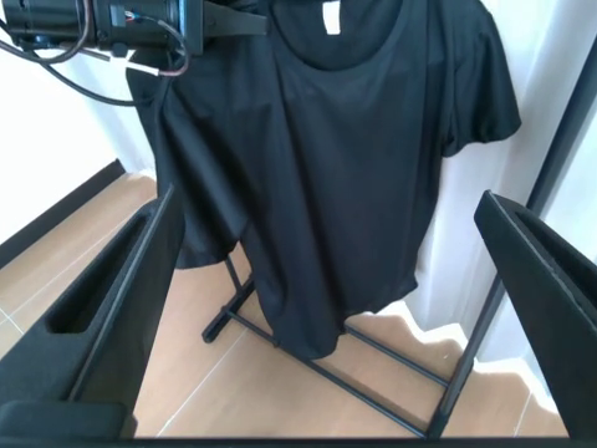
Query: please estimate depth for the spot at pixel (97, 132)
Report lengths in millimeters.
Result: 1691 mm
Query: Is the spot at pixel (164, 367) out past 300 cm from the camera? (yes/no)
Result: no
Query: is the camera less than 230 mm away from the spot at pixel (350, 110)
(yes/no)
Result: no
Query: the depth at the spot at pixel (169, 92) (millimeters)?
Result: 489 mm
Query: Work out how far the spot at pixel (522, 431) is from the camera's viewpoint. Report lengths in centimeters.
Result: 104 cm
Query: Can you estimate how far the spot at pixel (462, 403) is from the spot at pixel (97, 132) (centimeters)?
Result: 170 cm
